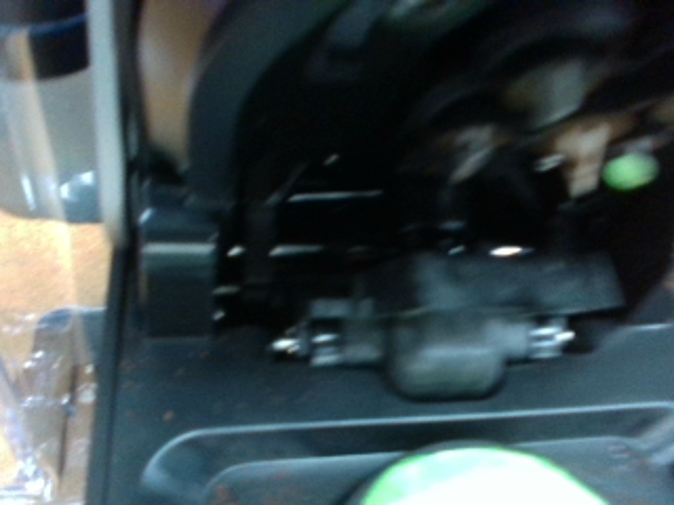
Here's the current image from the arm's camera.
* **farther from viewpoint the spot at 268,240 vs the spot at 426,301:** The spot at 268,240.
* **the spot at 119,386 camera depth:** 10.5 cm.
* **distance from camera to the spot at 620,386:** 12.4 cm.
* **depth of the spot at 173,266:** 10.1 cm.
